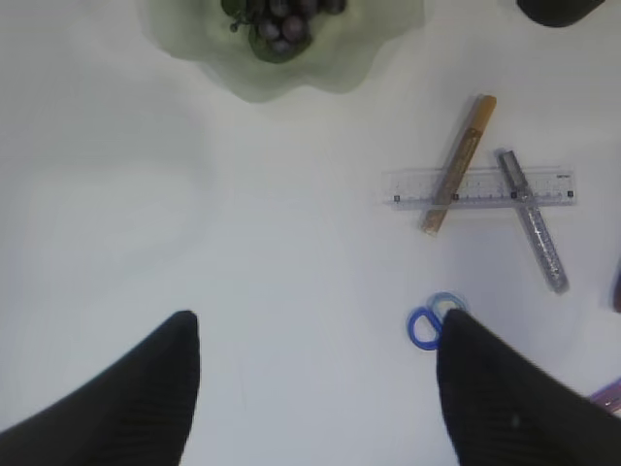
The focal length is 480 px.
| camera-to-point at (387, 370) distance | 15.9 inches |
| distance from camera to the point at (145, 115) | 15.9 inches |
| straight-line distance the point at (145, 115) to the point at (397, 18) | 9.1 inches |
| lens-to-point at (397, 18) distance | 16.3 inches |
